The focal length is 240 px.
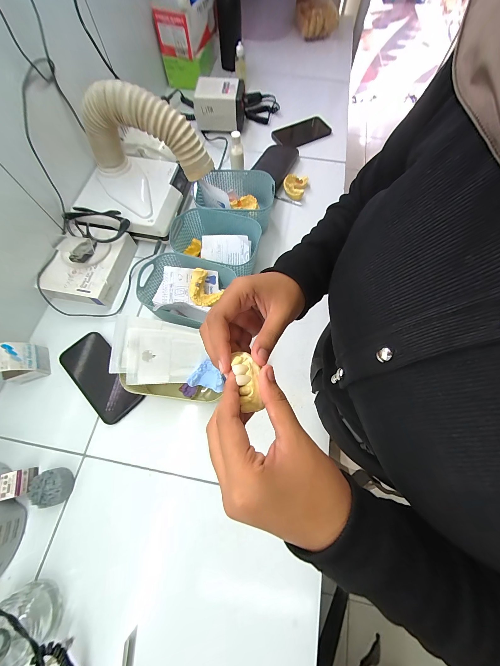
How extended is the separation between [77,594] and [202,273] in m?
0.522

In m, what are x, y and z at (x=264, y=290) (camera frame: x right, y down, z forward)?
(0.012, -0.037, 0.209)

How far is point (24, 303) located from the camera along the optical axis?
498 millimetres

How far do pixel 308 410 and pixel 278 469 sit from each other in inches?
11.79

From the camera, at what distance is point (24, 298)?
1.630 ft

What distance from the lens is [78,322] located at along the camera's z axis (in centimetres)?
48.0

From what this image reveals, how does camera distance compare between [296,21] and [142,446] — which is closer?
[142,446]

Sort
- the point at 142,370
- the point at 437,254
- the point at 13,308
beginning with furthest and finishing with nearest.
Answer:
the point at 13,308
the point at 142,370
the point at 437,254

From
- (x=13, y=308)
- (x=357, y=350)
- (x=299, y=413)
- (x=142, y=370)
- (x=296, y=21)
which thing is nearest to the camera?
(x=357, y=350)

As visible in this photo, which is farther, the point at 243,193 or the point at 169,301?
the point at 243,193

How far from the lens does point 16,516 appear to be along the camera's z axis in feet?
1.152

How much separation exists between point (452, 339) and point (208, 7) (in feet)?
4.017

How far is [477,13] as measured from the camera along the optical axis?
15.1 centimetres

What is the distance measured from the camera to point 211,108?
64.4 cm

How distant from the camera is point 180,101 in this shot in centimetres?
76.5

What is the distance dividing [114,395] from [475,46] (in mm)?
545

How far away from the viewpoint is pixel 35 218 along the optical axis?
46.5 cm

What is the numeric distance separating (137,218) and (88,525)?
1.835 feet

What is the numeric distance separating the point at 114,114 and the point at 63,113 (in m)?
0.150

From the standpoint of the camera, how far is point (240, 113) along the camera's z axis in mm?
676

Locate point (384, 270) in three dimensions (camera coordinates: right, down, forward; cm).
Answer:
(9.8, -4.5, 17.6)

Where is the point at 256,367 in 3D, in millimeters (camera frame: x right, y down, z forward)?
(5, 27, 188)

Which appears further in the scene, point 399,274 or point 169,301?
point 169,301
